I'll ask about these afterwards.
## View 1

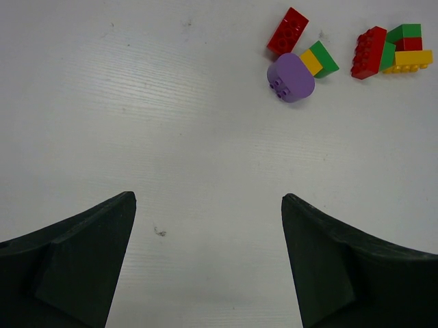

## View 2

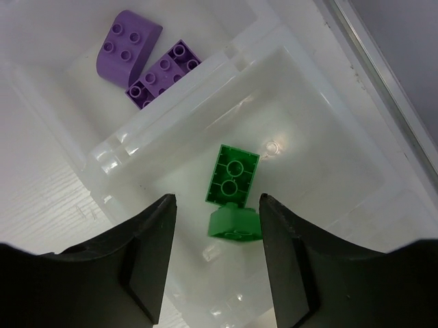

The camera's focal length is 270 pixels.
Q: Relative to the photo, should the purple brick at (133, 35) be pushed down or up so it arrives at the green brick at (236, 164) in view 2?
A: Down
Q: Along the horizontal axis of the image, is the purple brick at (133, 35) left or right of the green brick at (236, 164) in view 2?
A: Left
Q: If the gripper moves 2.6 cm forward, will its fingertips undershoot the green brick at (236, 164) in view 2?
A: Yes
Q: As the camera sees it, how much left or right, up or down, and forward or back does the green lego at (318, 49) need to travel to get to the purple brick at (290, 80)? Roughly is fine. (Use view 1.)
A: 4 cm left, 4 cm down and 1 cm back
